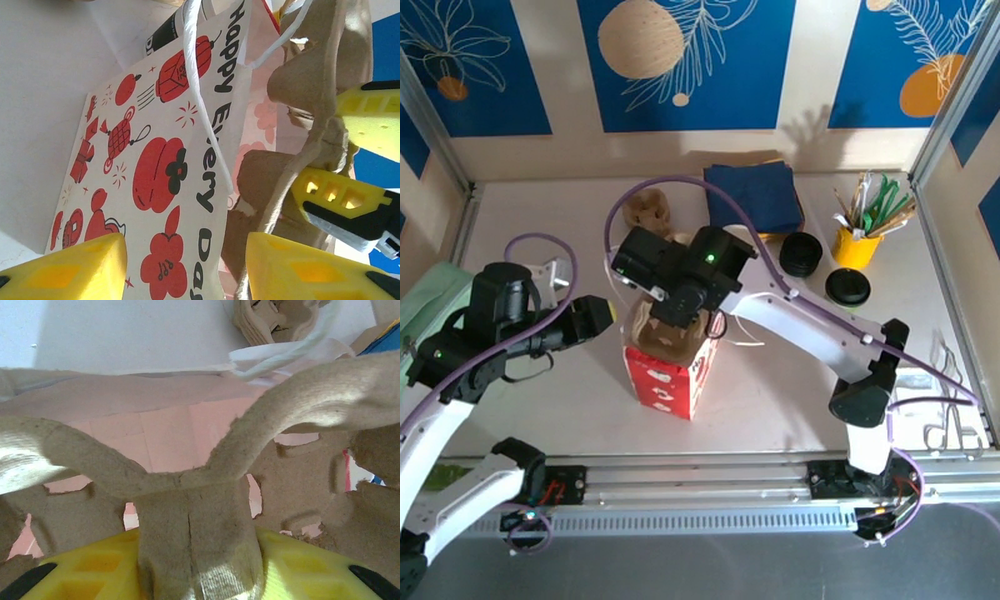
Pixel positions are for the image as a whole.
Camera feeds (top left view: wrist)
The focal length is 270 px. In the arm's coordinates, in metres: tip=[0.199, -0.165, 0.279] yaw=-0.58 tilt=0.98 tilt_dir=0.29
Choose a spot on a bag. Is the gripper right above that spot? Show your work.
Bag: at (161, 167)
Going straight down, the gripper lands at: (11, 223)
Gap right in the picture ~ 0.041 m
Gap up in the picture ~ 0.040 m
Picture right, in the arm's axes = (cos(yaw), sin(yaw)) = (cos(-0.58), sin(-0.58)) = (0.836, -0.548)
Picture up, in the arm's axes = (-sin(yaw), cos(yaw)) = (0.548, 0.836)
Move = gap right * picture right + gap up * picture up = 0.041 * (0.836, -0.548) + 0.040 * (0.548, 0.836) = (0.056, 0.011) m
New position = tip + move = (0.199, -0.165) + (0.056, 0.011) = (0.255, -0.154) m
Distance to move = sqrt(0.056**2 + 0.011**2) = 0.057 m
Lined up (within 0.02 m)? 0.057 >= 0.02, so no
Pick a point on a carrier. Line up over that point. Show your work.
Carrier: at (317, 71)
Going straight down, the gripper lands at: (11, 223)
Gap right in the picture ~ 0.068 m
Gap up in the picture ~ 0.082 m
Picture right, in the arm's axes = (cos(yaw), sin(yaw)) = (cos(-0.58), sin(-0.58)) = (0.836, -0.548)
Picture up, in the arm's axes = (-sin(yaw), cos(yaw)) = (0.548, 0.836)
Move = gap right * picture right + gap up * picture up = 0.068 * (0.836, -0.548) + 0.082 * (0.548, 0.836) = (0.102, 0.031) m
New position = tip + move = (0.199, -0.165) + (0.102, 0.031) = (0.301, -0.134) m
Distance to move = sqrt(0.102**2 + 0.031**2) = 0.107 m
Already lined up (within 0.02 m)? 0.107 >= 0.02, so no
